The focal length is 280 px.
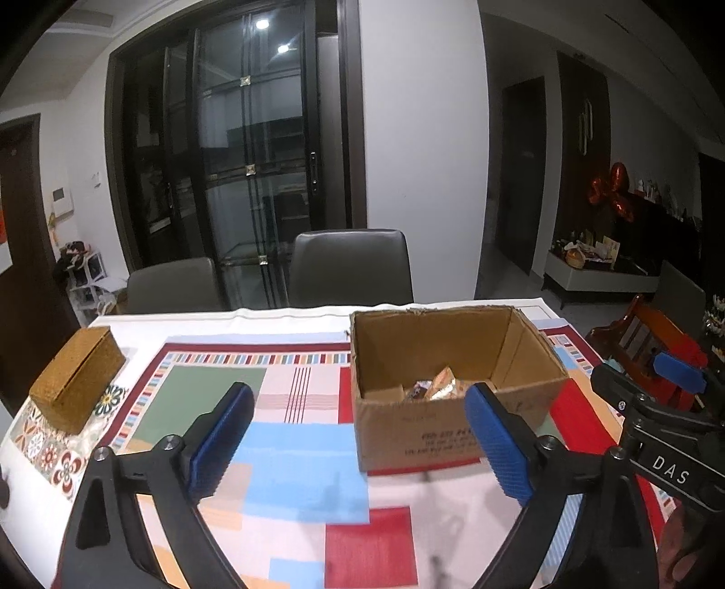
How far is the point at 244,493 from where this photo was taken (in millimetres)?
273

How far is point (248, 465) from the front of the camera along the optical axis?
0.310 meters

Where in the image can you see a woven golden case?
[77, 378]

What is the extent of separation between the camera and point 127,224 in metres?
1.264

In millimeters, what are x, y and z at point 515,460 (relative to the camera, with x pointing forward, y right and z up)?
(64, 46, -45)

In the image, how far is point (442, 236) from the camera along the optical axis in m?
1.304

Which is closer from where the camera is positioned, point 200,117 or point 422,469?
point 422,469

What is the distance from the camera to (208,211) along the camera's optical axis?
1333 mm

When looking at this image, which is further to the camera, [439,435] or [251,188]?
[251,188]

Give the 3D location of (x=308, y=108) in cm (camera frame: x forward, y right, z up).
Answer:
(105.8, -24.0, 94.6)

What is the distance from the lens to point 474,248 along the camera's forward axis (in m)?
1.331

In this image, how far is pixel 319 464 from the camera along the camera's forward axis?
319mm

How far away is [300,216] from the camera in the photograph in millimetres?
1378

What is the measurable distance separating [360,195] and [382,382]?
101.6 cm

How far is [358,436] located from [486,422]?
0.650 ft

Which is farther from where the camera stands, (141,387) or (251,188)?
(251,188)

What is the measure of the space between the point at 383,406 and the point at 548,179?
272.6cm

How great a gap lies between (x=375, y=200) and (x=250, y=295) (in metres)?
0.943
